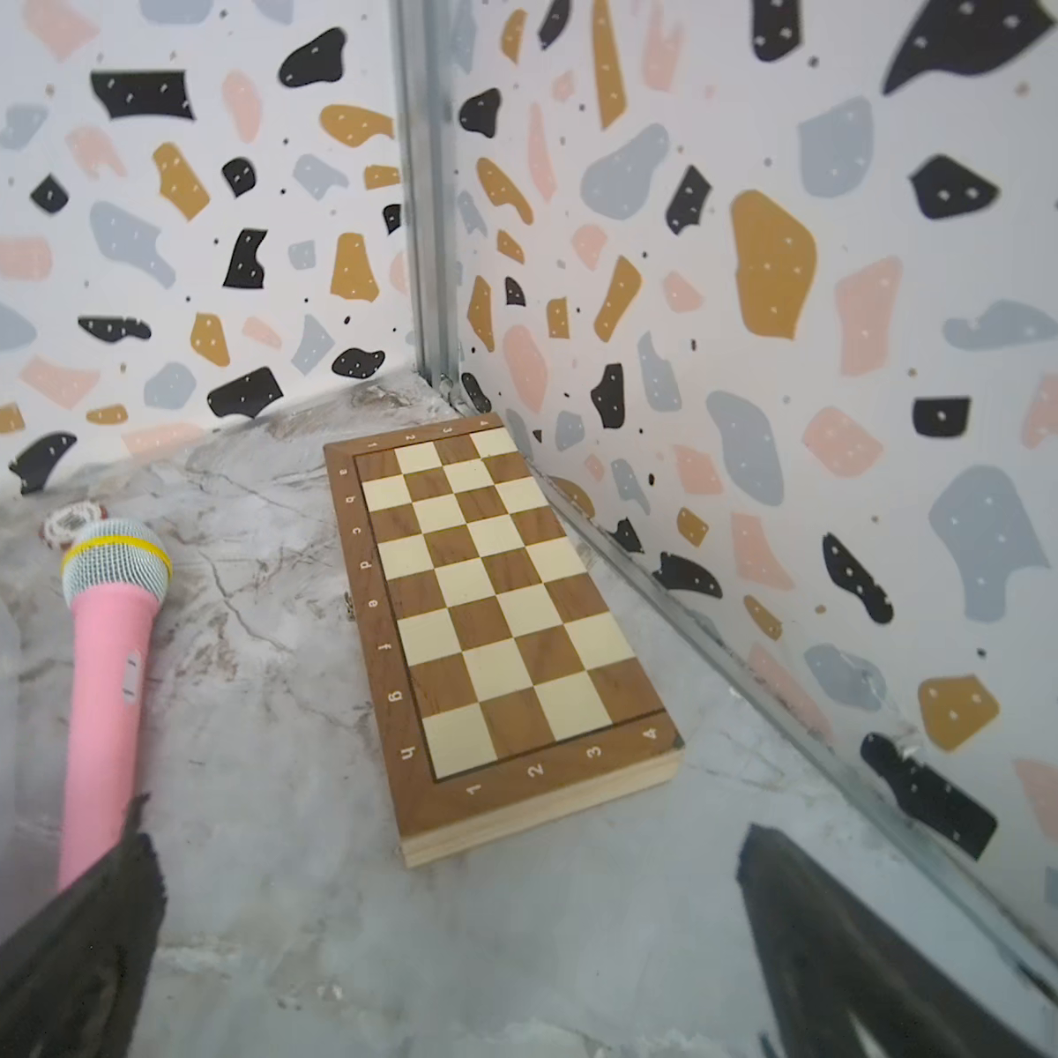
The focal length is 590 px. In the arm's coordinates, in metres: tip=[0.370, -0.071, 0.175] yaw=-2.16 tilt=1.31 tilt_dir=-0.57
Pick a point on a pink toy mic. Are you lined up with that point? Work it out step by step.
Pink toy mic: pixel (116, 570)
Spot straight below the gripper: below the picture
Gap right in the picture ~ -0.182 m
Gap up in the picture ~ 0.171 m
Picture right, in the arm's axes = (cos(yaw), sin(yaw)) = (cos(-2.16), sin(-2.16)) = (-0.556, -0.831)
Picture up, in the arm's axes = (-sin(yaw), cos(yaw)) = (0.831, -0.556)
Move = gap right * picture right + gap up * picture up = -0.182 * (-0.556, -0.831) + 0.171 * (0.831, -0.556) = (0.243, 0.056) m
Goal = tip + move = (0.370, -0.071) + (0.243, 0.056) = (0.613, -0.015) m
Length of the move = sqrt(0.243**2 + 0.056**2) = 0.249 m
Lined up (within 0.02 m)? 0.249 >= 0.02, so no
